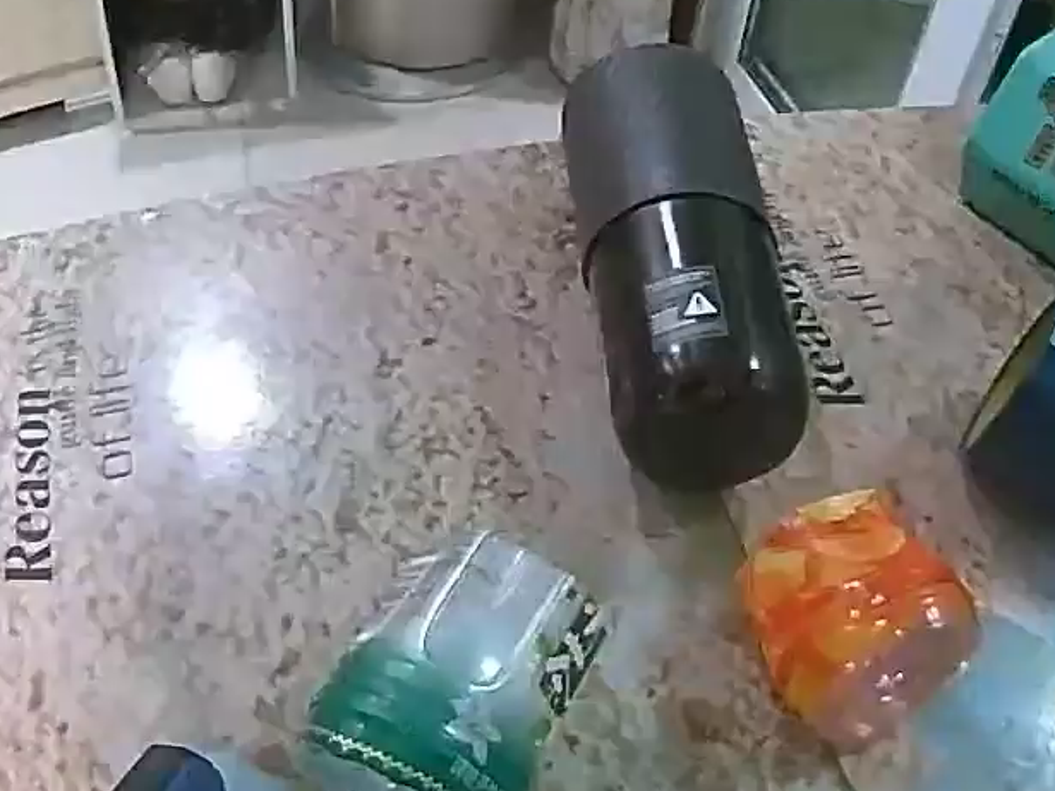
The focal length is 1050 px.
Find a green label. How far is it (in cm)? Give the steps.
Position in the image: (452, 690)
Endpoints: (378, 629), (552, 725)
Span in pixels = √((552 - 378)² + (725 - 629)²) = 199 px
True span ≈ 5.3 cm
Distance from the camera = focal length × true span / span in pixels = 1050 × 5.3 / 199 = 28.0 cm
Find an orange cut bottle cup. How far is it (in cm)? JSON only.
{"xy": [855, 613], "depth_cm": 29.5}
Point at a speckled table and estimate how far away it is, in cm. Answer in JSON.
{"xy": [297, 381], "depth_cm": 38.2}
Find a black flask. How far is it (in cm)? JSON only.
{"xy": [683, 287], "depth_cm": 34.7}
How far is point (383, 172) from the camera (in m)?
0.456
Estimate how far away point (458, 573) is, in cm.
28.2
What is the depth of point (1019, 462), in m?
0.371
